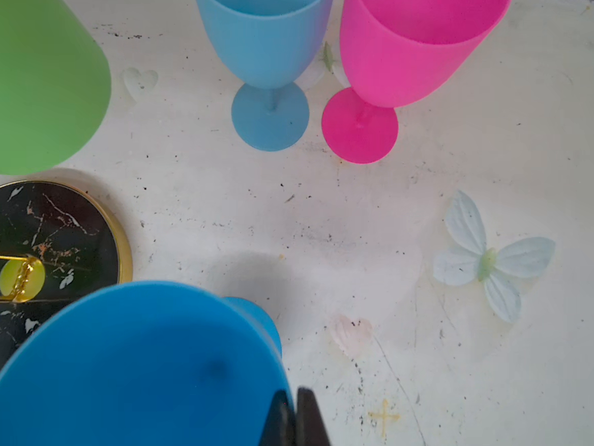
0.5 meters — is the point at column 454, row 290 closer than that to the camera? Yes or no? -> yes
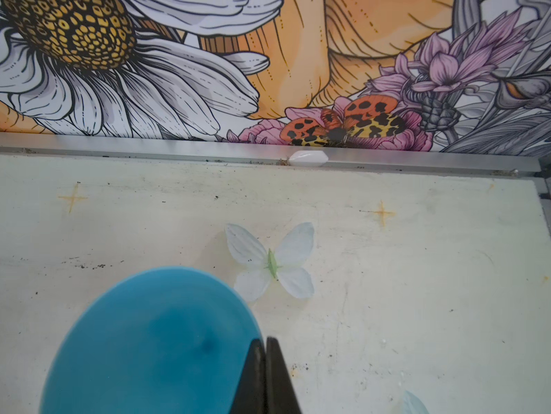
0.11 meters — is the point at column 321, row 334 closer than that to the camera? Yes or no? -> no
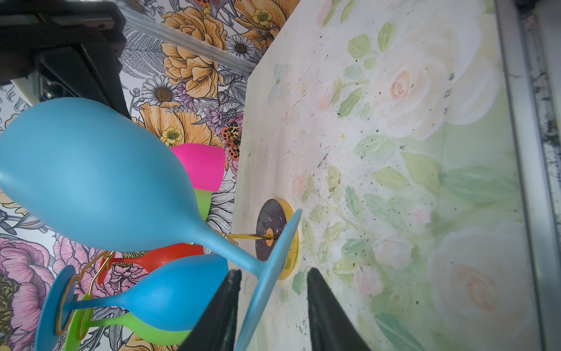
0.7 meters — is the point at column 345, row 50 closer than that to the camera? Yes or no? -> yes
